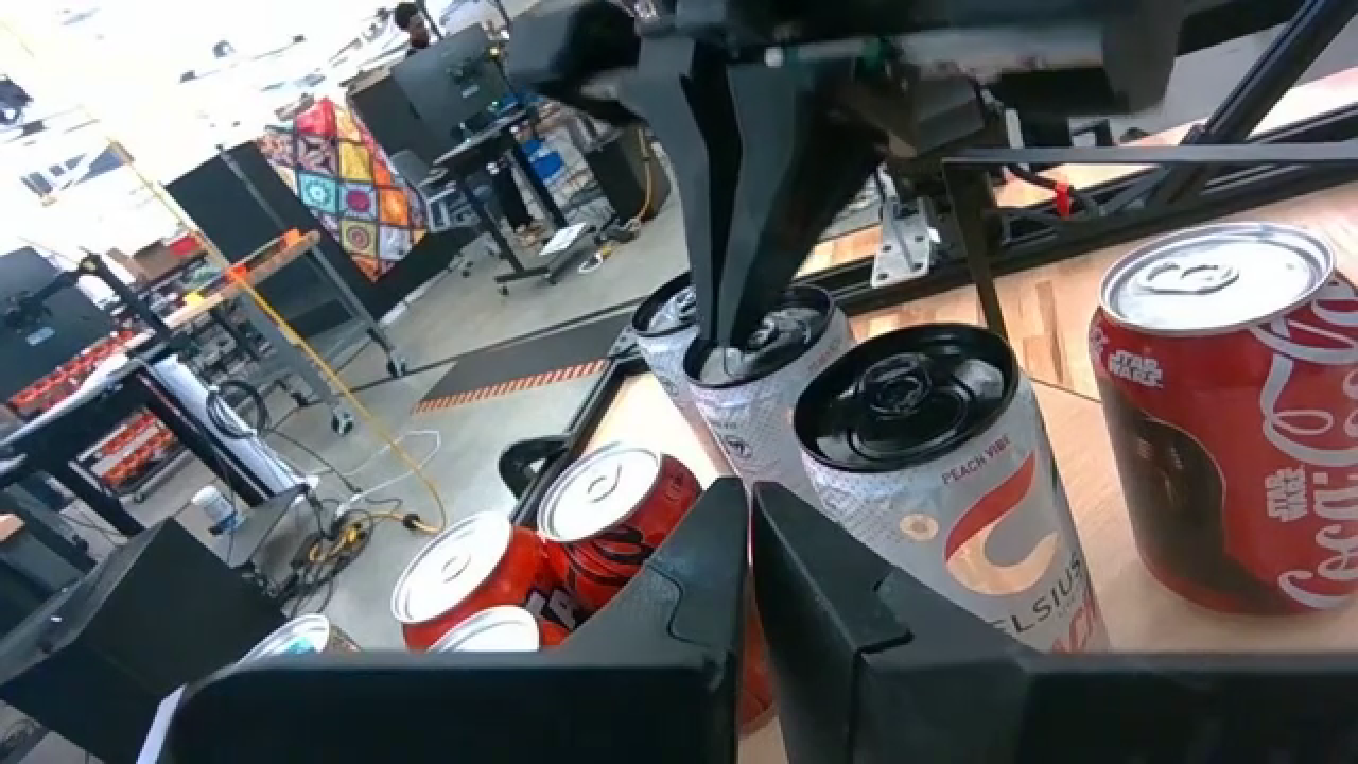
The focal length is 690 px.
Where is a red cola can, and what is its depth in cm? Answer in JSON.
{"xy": [1229, 404], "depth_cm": 18.5}
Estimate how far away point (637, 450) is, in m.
0.271
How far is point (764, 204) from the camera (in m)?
0.184
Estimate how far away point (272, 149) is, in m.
4.827
